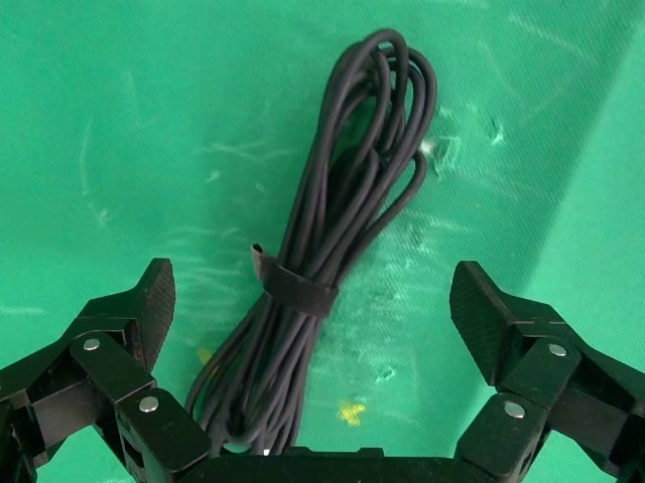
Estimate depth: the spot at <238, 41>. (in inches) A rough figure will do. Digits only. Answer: 6
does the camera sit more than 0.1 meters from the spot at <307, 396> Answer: Yes.
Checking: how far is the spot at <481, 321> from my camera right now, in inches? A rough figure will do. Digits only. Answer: 5
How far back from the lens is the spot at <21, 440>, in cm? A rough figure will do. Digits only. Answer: 8
